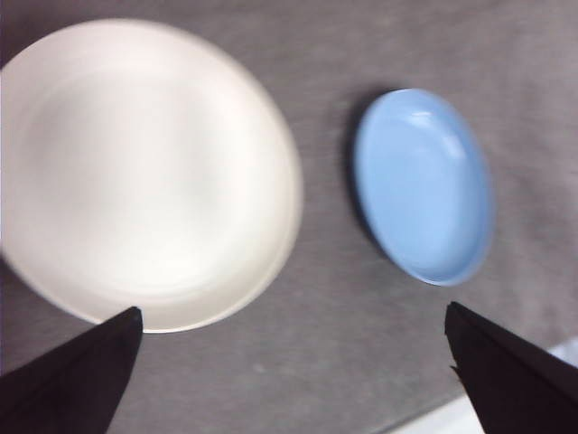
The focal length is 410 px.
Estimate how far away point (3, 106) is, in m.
0.243
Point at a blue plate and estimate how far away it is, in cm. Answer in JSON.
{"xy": [422, 178], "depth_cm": 44.0}
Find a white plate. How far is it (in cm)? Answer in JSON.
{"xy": [151, 174], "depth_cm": 28.6}
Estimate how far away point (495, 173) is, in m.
0.542
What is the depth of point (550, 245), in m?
0.593
